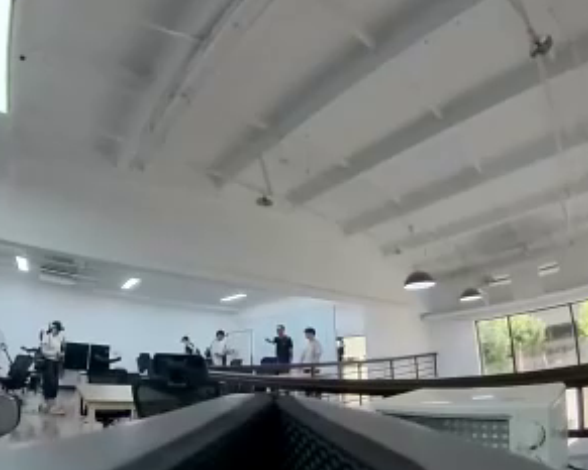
What's the camera's distance to pixel (364, 198)? No need to be exact.
17 ft
Depth of pixel (530, 305) from the viewer? No need to be exact.
17 ft
what's the real distance the oven at pixel (479, 422) to pixel (188, 148)
No need to be exact.
13 ft
Can you tell how much farther the camera is from pixel (166, 406) than from the oven at pixel (479, 422)? No need to be exact.
3 ft
Tell me the distance from the viewpoint to pixel (231, 63). No need to be exact.
9 ft
Which is at a greater distance from the camera, pixel (255, 247) or pixel (188, 148)?
pixel (255, 247)
In three-dimensional space, how far apart are pixel (255, 247) and pixel (231, 63)? No need to be exact.
9 ft
Checking: how far is pixel (166, 406) from pixel (364, 198)? No need to be exact.
15 ft
